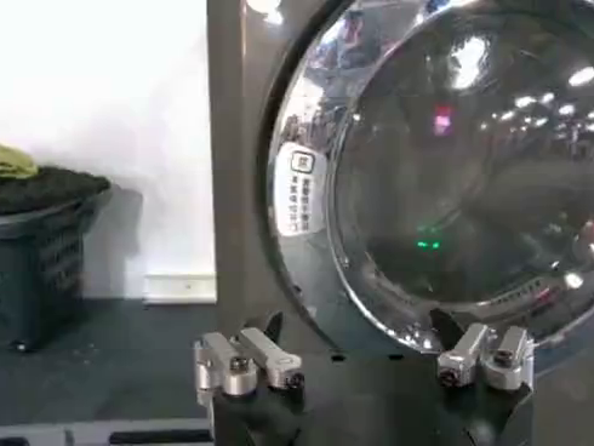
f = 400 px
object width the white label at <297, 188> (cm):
5.0
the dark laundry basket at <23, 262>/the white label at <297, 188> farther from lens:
dark laundry basket
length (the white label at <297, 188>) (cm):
9.4
